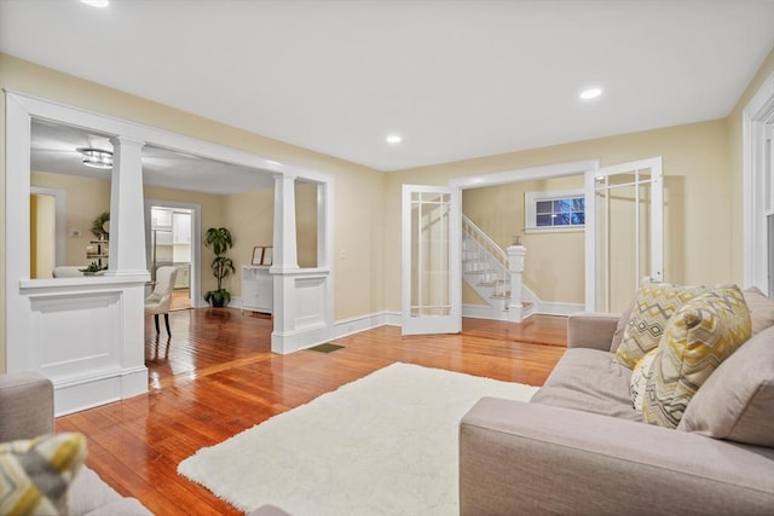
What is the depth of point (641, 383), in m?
1.58
